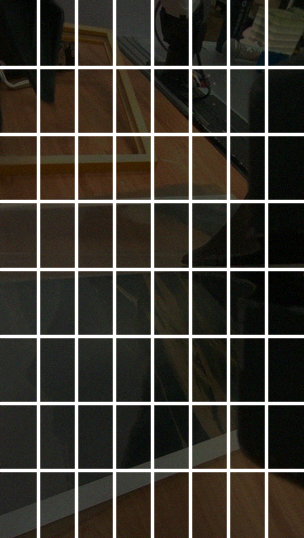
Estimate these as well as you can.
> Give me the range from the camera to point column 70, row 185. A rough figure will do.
About 15 inches.
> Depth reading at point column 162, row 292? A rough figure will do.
About 11 inches.
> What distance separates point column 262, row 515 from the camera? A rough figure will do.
About 8 inches.
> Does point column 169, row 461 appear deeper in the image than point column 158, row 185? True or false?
False.
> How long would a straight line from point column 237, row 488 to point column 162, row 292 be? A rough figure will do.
About 7 inches.
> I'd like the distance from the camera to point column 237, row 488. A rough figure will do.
About 8 inches.
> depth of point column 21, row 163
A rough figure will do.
About 14 inches.
